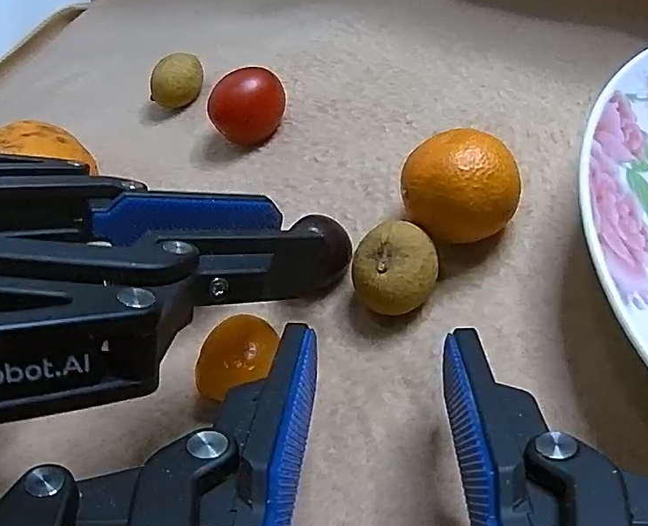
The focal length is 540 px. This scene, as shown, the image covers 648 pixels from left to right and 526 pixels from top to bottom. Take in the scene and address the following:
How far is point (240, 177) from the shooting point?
0.703 ft

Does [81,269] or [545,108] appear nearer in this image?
[81,269]

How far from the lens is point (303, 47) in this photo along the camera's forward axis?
256 millimetres

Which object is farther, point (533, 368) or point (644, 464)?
point (533, 368)

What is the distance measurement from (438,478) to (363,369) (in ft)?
0.127

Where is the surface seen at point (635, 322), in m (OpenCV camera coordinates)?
(0.067, 0.014, 0.104)

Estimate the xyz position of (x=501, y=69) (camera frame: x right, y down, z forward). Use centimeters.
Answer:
(7.4, -8.1, 20.8)

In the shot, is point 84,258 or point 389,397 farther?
point 389,397

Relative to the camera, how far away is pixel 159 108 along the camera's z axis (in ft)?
0.867

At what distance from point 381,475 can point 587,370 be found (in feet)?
0.200

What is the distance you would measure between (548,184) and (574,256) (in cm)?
3.0

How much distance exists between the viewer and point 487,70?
209mm

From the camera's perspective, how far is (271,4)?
0.293 metres

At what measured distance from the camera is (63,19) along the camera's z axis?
384mm

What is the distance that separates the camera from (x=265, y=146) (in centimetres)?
22.2

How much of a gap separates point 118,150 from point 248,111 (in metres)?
0.084

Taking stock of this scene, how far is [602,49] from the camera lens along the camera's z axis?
195 millimetres

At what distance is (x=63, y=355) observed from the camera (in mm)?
79

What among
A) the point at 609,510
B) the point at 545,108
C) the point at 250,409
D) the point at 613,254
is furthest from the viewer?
the point at 545,108

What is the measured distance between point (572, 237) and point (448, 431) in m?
0.071

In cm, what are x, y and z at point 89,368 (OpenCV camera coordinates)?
(-3.9, 1.8, 8.3)

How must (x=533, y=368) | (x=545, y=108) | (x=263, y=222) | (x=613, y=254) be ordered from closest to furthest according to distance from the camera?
(x=613, y=254), (x=533, y=368), (x=263, y=222), (x=545, y=108)

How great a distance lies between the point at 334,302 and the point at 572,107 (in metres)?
0.115
